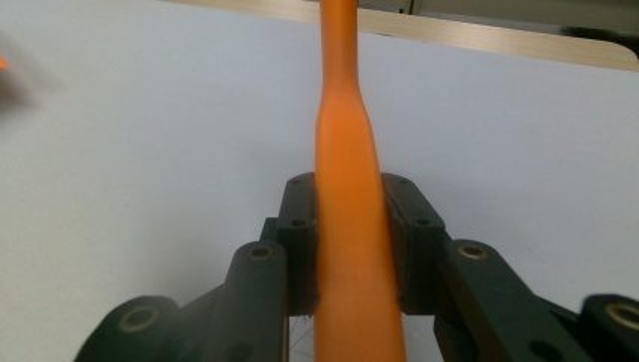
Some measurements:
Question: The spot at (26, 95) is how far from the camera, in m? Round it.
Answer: About 0.27 meters.

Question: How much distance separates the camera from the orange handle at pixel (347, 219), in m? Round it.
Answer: About 0.09 meters.

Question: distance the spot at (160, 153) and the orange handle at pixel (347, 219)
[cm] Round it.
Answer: About 18 centimeters.

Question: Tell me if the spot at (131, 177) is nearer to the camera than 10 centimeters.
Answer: No.

